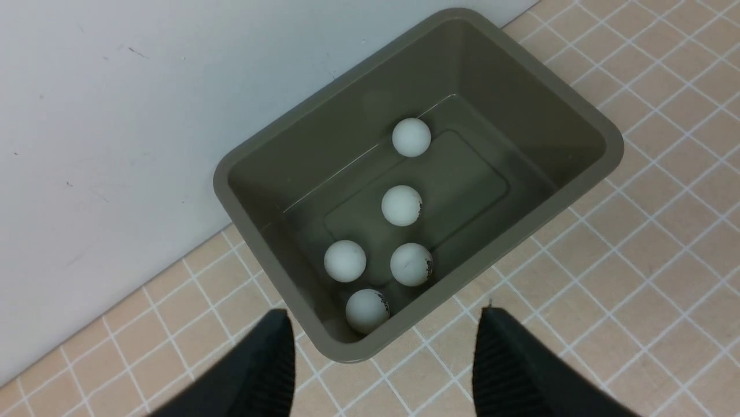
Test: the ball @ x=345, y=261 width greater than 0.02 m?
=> yes
